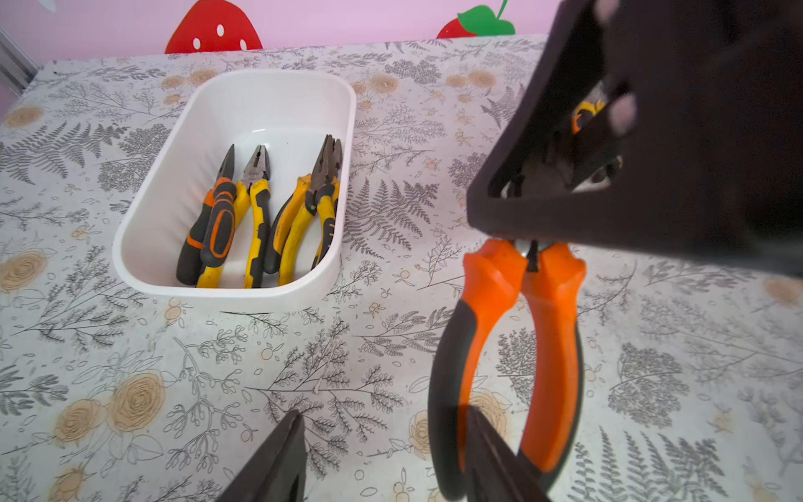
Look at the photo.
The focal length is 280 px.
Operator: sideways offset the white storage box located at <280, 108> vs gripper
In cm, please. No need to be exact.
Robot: left 13 cm
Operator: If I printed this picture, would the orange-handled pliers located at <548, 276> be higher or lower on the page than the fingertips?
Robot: higher
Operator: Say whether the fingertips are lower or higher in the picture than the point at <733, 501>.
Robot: higher
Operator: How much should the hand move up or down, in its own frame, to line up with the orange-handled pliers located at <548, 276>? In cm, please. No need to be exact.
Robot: up 5 cm
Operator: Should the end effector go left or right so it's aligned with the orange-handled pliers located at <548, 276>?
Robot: right
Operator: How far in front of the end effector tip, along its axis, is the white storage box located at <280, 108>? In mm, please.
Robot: 293 mm
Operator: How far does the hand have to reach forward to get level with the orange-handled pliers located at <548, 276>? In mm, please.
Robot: 11 mm
